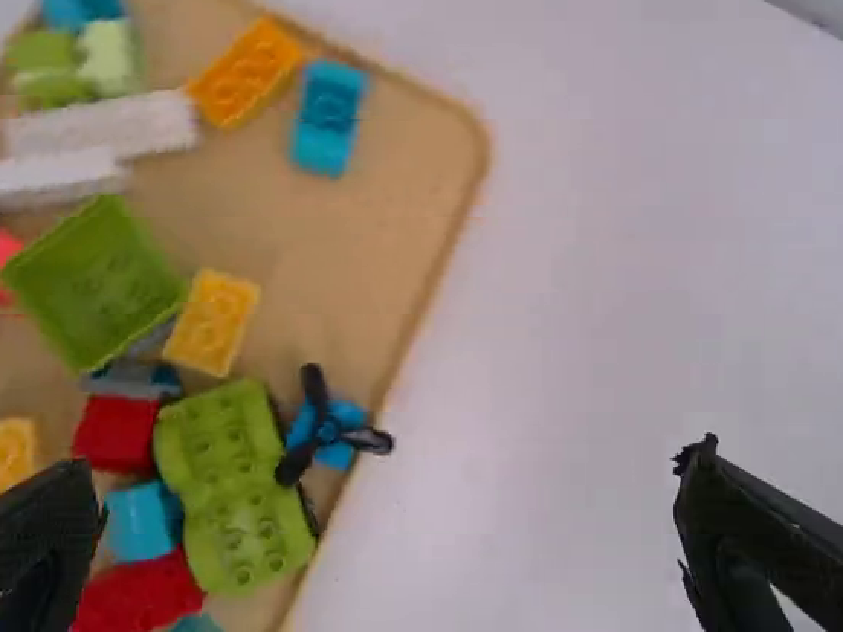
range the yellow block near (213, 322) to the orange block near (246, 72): 137 mm
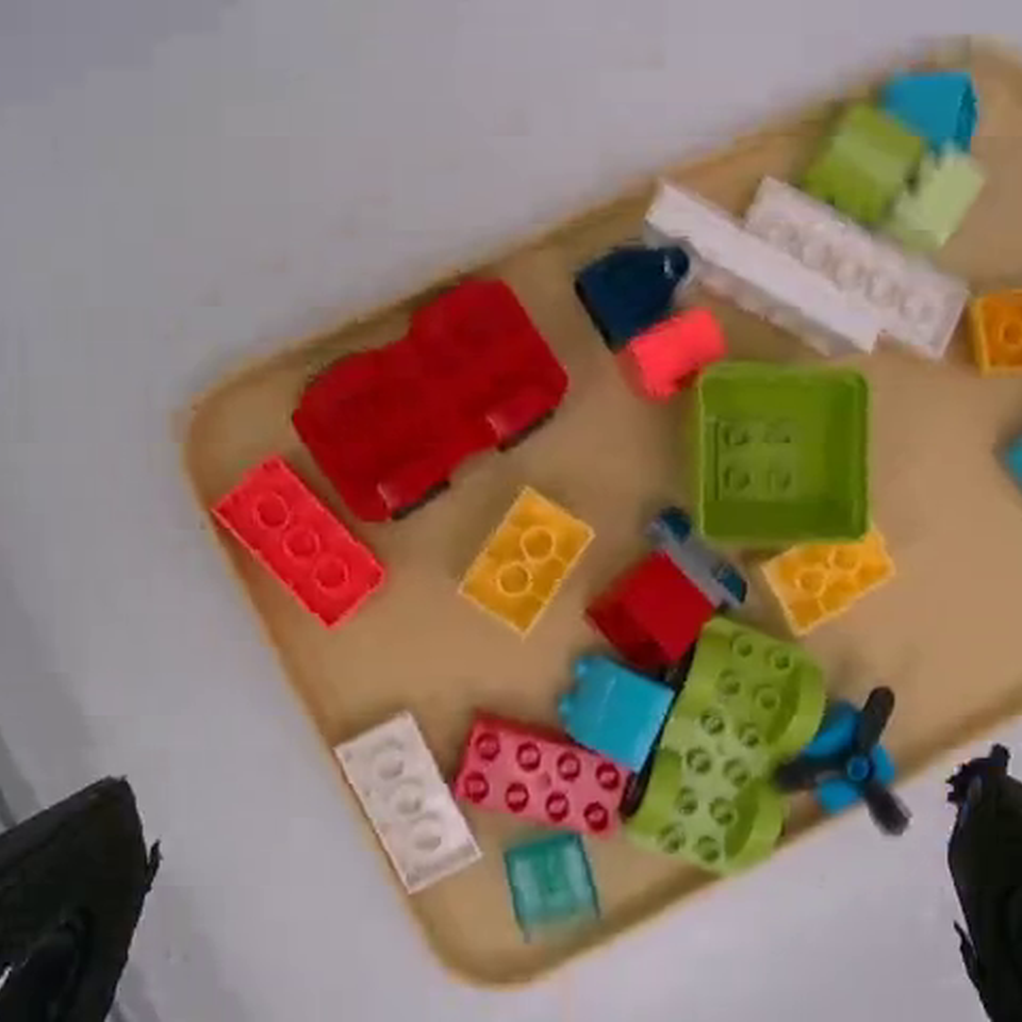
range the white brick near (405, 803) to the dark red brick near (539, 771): 53 mm
